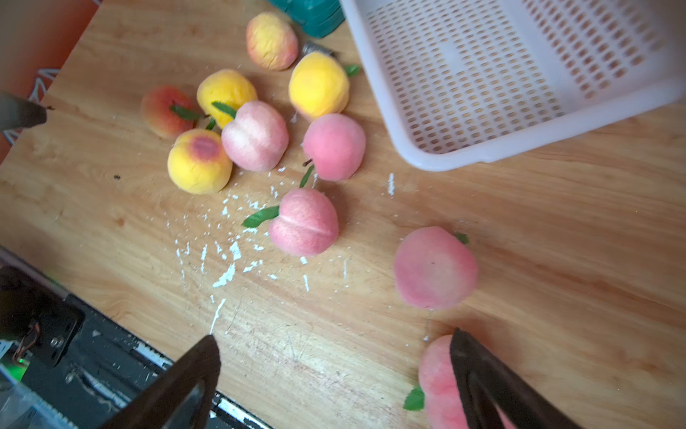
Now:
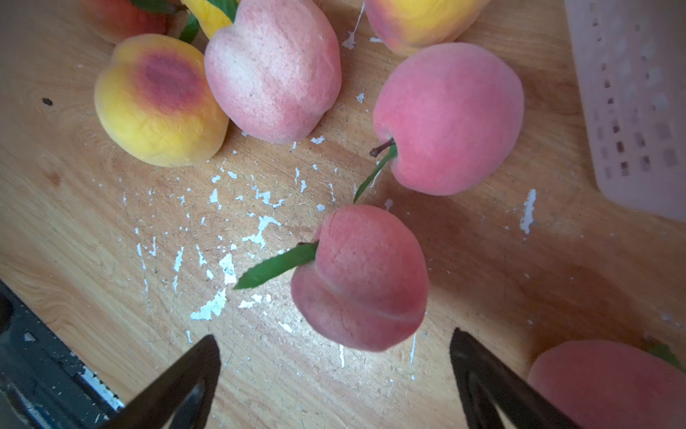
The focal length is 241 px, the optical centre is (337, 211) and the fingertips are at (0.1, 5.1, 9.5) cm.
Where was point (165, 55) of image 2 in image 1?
[202, 137]
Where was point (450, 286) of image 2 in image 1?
[359, 230]
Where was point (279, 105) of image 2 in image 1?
[257, 150]
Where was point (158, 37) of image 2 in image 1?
[198, 130]
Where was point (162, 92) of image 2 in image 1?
[201, 152]
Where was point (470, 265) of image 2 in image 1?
[367, 216]
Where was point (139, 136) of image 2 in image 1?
[190, 174]
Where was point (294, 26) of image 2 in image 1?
[261, 116]
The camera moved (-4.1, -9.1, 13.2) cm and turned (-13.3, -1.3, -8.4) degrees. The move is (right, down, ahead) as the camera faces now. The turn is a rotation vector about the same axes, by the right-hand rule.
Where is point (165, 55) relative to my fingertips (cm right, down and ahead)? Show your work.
Same point in image 1: (202, 137)
Lens distortion: small
Without the rotation = (202, 137) rotated by (13.3, 1.3, 8.4) degrees = (212, 50)
Shift in x = 212 - 165 = 47 px
Pixels from centre = 212 - 337 = -125 px
Depth = (focal length * move right - pixels from centre * move ahead) / shift = (241 * (-4.1) - (-125) * 13.2) / 47 = (-988.1 - (-1650)) / 47 = 661.9 / 47 = 14.1 cm
Right of the camera: about -10.1 cm
Down from the camera: about -8.5 cm
From the fingertips = (right, down, depth) - fingertips = (-10.1, -8.5, 14.1) - (0.1, 5.1, 9.5) = (-10.2, -13.6, 4.6) cm
Would the fingertips close on that exact spot? no
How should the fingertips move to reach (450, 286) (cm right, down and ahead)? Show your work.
Same point in image 1: (359, 230)
Lens distortion: small
Without the rotation = (359, 230) rotated by (13.3, 1.3, 8.4) degrees = (366, 177)
Shift in y = 177 - 286 = -109 px
Pixels from centre = 177 - 211 = -34 px
Depth = (focal length * move down - pixels from centre * move ahead) / shift = (241 * (-9.1) - (-34) * 13.2) / (-109) = (-2193.1 - (-448.8)) / (-109) = -1744.3 / (-109) = 16.0 cm
Right of the camera: about 7.5 cm
Down from the camera: about 4.7 cm
From the fingertips = (right, down, depth) - fingertips = (7.5, 4.7, 16.0) - (0.1, 5.1, 9.5) = (7.4, -0.4, 6.5) cm
Would the fingertips close on that exact spot? no
